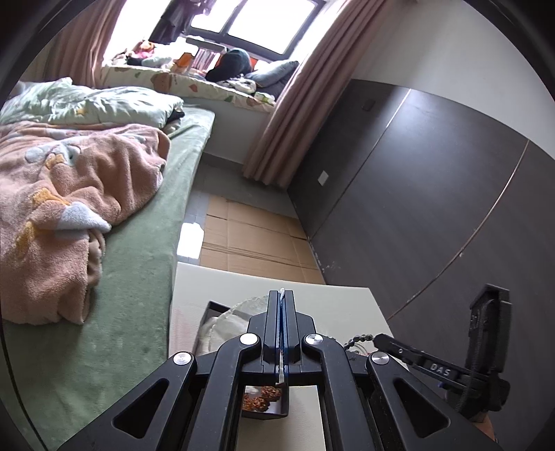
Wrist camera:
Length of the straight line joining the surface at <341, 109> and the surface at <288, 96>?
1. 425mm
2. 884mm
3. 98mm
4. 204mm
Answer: 1. 425mm
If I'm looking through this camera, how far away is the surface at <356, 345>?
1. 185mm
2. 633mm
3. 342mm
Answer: 3. 342mm
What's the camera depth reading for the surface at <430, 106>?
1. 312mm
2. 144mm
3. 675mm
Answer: 3. 675mm
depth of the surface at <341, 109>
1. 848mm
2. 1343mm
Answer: 2. 1343mm
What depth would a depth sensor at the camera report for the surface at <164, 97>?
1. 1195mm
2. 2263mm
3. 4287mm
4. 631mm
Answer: 4. 631mm
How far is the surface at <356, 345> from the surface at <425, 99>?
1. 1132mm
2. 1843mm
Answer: 1. 1132mm
